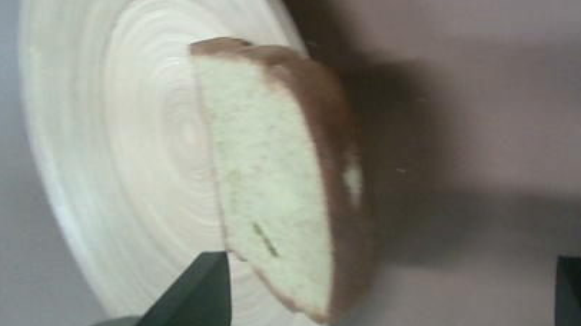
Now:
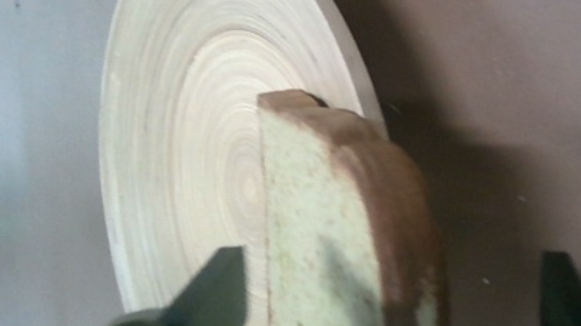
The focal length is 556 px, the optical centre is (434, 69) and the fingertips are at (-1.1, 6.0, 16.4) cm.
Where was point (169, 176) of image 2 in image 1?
[106, 135]
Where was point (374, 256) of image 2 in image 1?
[310, 139]
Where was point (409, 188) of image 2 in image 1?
[331, 89]
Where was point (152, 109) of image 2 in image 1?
[79, 75]
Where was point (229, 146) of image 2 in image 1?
[163, 99]
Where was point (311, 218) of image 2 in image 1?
[254, 131]
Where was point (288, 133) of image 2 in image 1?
[225, 69]
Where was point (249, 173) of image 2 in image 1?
[186, 120]
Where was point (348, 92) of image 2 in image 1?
[271, 30]
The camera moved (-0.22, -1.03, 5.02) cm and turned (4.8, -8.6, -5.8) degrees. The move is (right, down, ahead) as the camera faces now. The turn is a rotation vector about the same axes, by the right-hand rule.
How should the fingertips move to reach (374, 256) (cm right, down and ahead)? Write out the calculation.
Same point in image 1: (310, 139)
Lens distortion: small
Without the rotation = (310, 139) rotated by (-4.8, 8.6, 5.8) degrees = (386, 176)
Disparity in y = 176 - 256 = -80 px
Pixels from centre = 176 - 69 = 107 px
Depth = (focal length × move down - pixels from centre × move ahead) / disparity = (556 × (-1.03) - 107 × 5.02) / (-80) = (-572.68 - 537.14) / (-80) = -1109.82 / (-80) = 13.9 cm
Right of the camera = (x - centre x) × depth / focal length = (374 - 434) × 13.9 / 556 = -1.5 cm
Down from the camera = (y - centre y) × depth / focal length = (256 - 69) × 13.9 / 556 = 4.7 cm
From the fingertips = (right, down, depth) - fingertips = (-1.5, 4.7, 13.9) - (-1.1, 6.0, 16.4) = (-0.4, -1.3, -2.5) cm
Between the fingers? maybe
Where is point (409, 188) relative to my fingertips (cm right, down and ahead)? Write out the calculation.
Same point in image 1: (331, 89)
Lens distortion: small
Without the rotation = (331, 89) rotated by (-4.8, 8.6, 5.8) degrees = (411, 129)
Disparity in y = 129 - 188 = -59 px
Pixels from centre = 129 - 69 = 60 px
Depth = (focal length × move down - pixels from centre × move ahead) / disparity = (556 × (-1.03) - 60 × 5.02) / (-59) = (-572.68 - 301.2) / (-59) = -873.88 / (-59) = 14.8 cm
Right of the camera = (x - centre x) × depth / focal length = (409 - 434) × 14.8 / 556 = -0.7 cm
Down from the camera = (y - centre y) × depth / focal length = (188 - 69) × 14.8 / 556 = 3.2 cm
From the fingertips = (right, down, depth) - fingertips = (-0.7, 3.2, 14.8) - (-1.1, 6.0, 16.4) = (0.4, -2.8, -1.6) cm
Between the fingers? no
